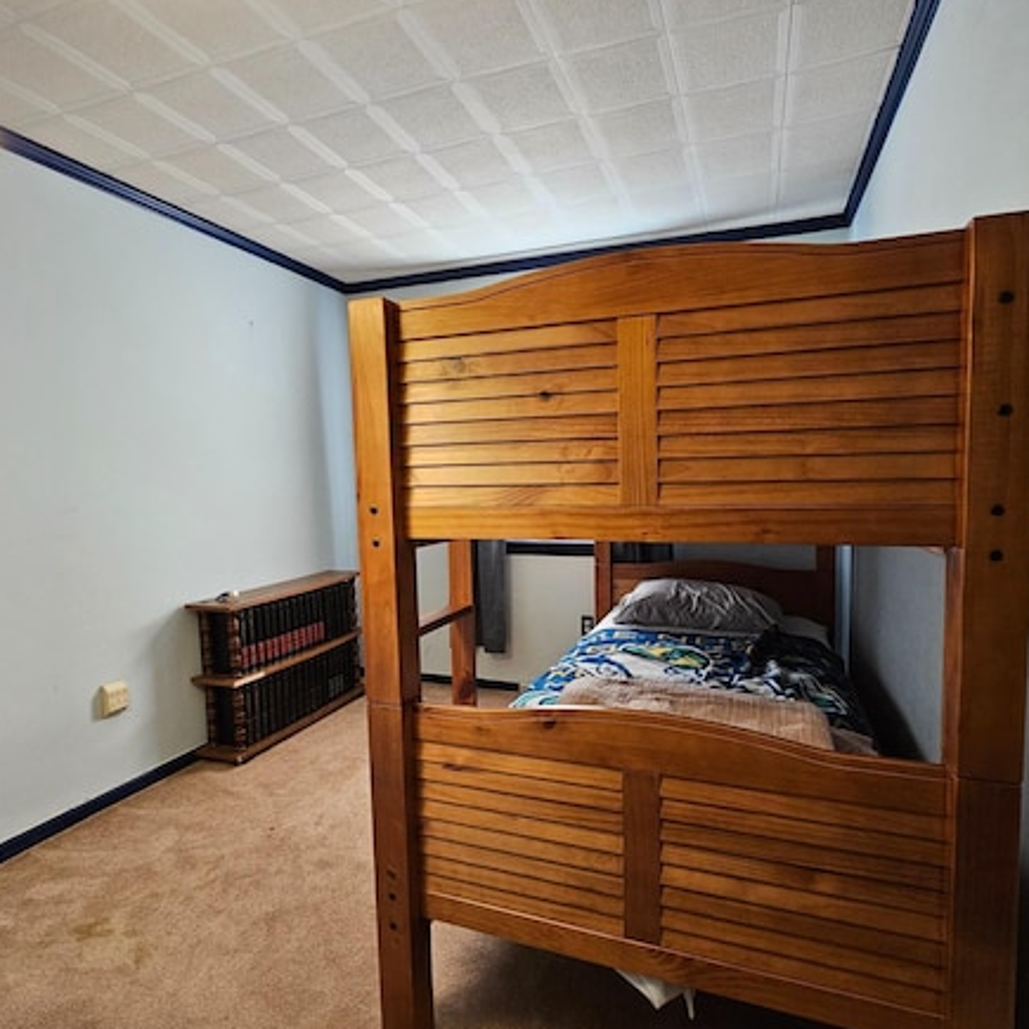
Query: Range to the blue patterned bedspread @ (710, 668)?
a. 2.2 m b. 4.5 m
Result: a
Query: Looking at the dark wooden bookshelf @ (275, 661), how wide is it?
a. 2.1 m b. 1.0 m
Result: b
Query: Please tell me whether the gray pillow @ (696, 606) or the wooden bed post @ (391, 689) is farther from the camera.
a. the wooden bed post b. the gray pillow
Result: b
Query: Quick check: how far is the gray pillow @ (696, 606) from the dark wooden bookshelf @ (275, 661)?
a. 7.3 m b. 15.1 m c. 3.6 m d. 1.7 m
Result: d
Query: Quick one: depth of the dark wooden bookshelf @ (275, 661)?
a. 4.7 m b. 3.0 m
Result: b
